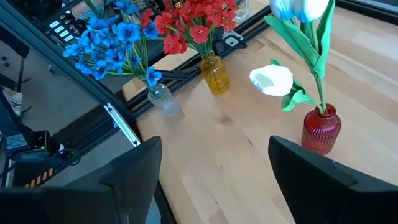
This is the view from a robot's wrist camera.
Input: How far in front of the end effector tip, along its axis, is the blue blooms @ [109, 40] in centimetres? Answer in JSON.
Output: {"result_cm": 27.7}
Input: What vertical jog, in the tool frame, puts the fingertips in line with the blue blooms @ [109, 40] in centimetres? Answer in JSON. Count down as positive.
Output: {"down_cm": -4.6}
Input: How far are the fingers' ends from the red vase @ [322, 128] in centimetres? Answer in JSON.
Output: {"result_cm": 30.9}
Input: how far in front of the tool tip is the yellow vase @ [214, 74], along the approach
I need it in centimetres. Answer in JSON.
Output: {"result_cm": 43.6}
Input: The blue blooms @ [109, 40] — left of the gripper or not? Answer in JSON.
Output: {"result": true}
